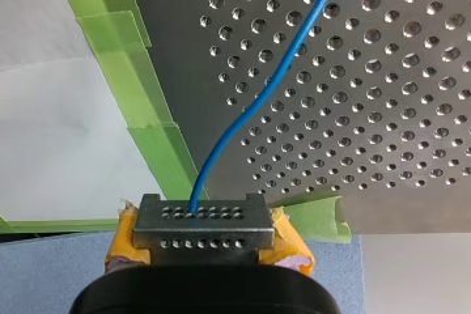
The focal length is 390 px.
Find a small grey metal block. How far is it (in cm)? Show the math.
Pixel: (217, 236)
Edge pixels: (133, 230), (272, 228)
Apparent size = √((272 - 133)² + (230 - 228)²) = 139 px
Real size ≈ 4.1 cm
Depth = focal length × real size / apparent size = 390 × 4.1 / 139 = 11.5 cm
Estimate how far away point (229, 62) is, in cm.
25.7
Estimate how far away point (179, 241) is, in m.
0.119
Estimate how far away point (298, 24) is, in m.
0.227
